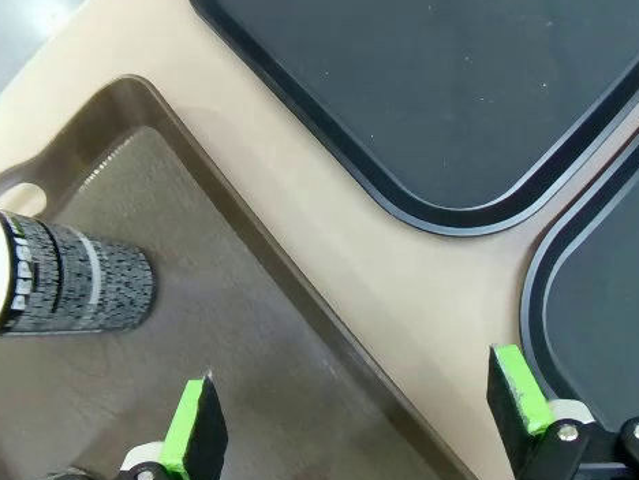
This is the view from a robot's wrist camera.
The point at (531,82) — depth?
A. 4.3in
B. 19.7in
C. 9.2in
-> C. 9.2in
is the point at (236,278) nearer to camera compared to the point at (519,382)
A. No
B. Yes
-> A. No
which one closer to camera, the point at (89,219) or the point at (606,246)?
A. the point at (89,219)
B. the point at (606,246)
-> B. the point at (606,246)
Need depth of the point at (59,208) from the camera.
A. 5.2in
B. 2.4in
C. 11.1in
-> C. 11.1in
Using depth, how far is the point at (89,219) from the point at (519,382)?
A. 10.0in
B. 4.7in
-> A. 10.0in
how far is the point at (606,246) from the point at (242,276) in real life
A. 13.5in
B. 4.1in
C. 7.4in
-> C. 7.4in
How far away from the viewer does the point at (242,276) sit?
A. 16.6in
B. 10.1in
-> B. 10.1in
